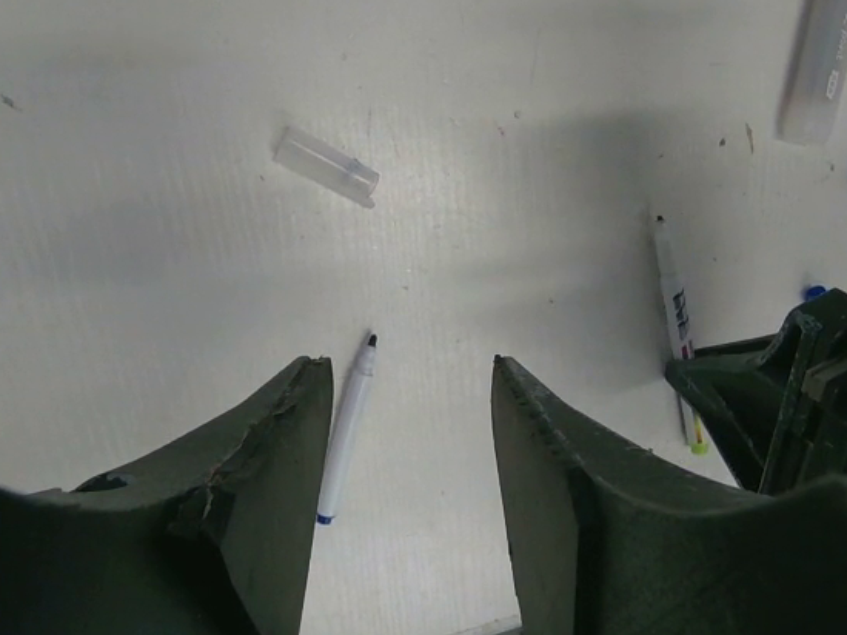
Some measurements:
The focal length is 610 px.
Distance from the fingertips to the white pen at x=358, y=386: 5 inches.
